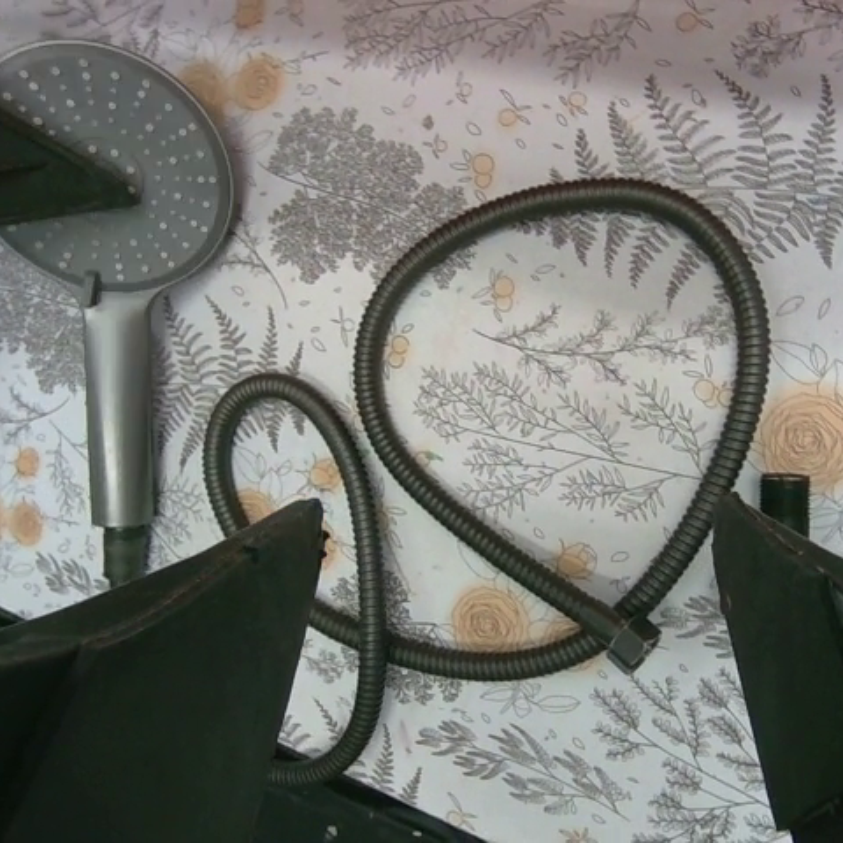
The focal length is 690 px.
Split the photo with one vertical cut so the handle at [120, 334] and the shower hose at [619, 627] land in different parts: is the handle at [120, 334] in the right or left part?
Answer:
left
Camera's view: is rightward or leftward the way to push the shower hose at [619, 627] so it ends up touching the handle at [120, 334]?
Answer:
leftward
